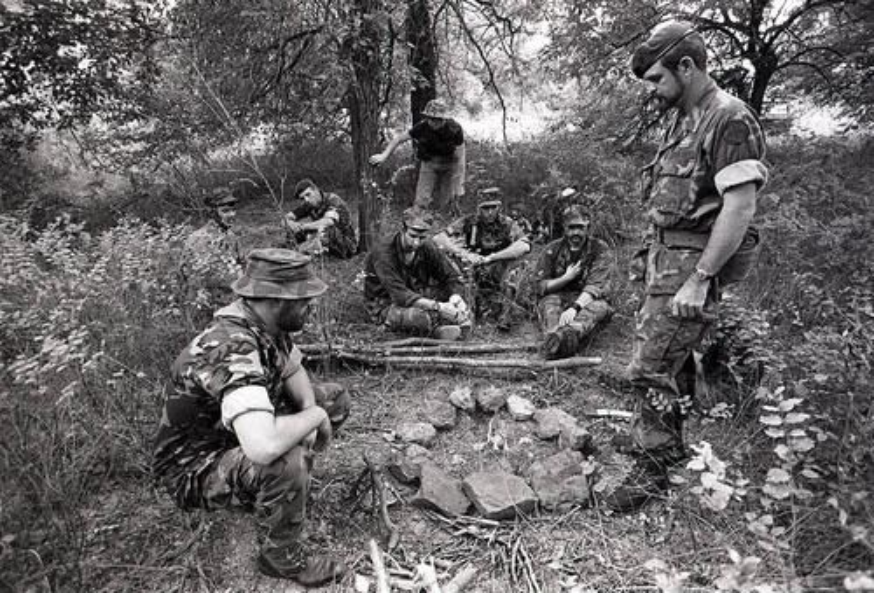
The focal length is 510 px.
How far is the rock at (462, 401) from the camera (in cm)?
358.7
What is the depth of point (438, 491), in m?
2.717
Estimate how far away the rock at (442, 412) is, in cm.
349.5
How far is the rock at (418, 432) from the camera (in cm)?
328.3
